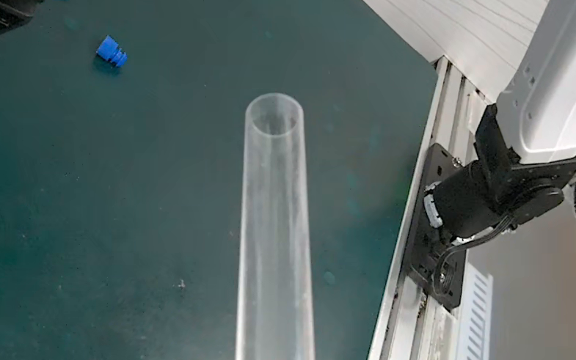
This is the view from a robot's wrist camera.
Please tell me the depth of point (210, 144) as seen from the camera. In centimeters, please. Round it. 41 cm.
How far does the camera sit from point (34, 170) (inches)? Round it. 12 in.
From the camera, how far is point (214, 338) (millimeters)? 326 mm.
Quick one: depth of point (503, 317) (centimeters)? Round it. 52 cm.
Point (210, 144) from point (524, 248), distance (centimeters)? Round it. 42 cm.
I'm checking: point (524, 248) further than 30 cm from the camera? Yes.
